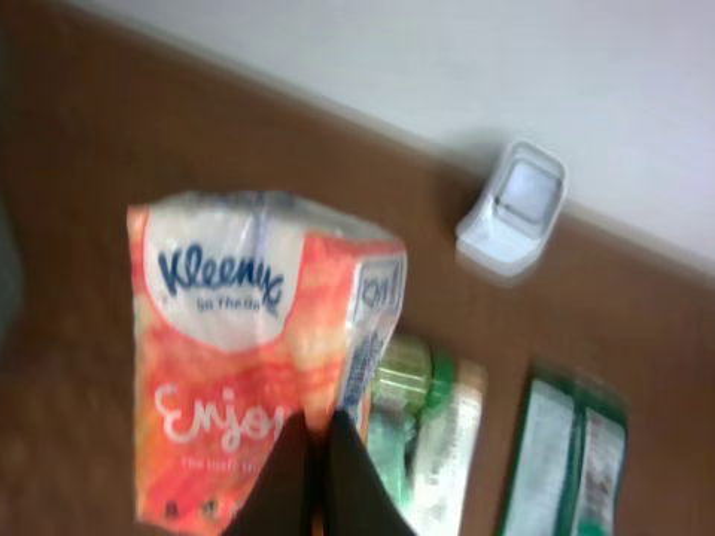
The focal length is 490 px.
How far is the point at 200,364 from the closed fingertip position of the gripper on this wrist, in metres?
0.03

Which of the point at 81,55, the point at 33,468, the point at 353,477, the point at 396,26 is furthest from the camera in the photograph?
the point at 81,55

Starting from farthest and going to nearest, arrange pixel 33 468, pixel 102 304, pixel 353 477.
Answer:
pixel 102 304 > pixel 33 468 > pixel 353 477

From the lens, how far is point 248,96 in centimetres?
61.9

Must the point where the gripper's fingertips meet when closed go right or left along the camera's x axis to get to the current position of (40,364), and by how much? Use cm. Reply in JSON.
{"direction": "left", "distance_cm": 27.8}

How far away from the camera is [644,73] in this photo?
0.51 metres

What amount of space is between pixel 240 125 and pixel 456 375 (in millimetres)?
391

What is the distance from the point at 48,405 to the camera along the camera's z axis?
40.3 centimetres

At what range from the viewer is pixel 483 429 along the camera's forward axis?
0.54m

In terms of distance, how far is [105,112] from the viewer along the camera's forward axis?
53.9cm

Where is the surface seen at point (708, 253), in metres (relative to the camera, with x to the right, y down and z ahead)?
(0.502, -0.020, 0.726)

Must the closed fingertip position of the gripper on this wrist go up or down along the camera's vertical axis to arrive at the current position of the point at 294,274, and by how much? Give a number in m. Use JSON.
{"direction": "up", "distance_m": 0.033}

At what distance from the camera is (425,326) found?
570 millimetres

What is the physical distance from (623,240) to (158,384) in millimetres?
781

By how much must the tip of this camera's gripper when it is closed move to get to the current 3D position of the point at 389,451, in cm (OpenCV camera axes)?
(3.7, 14.1, 36.7)

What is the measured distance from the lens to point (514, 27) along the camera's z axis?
49.1 centimetres

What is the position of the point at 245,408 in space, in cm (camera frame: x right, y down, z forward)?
(-2.3, 2.9, 9.7)

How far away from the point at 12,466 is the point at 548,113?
2.102 feet

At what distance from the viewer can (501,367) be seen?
1.917 ft

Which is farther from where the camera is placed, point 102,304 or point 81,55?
point 81,55

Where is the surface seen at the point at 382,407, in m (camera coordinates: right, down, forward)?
(0.022, 0.132, 0.461)

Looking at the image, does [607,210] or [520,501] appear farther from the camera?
[607,210]

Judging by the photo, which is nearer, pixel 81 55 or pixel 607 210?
pixel 81 55

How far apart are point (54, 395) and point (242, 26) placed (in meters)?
0.44

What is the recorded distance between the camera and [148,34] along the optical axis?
0.58m

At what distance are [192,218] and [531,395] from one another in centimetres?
56.1
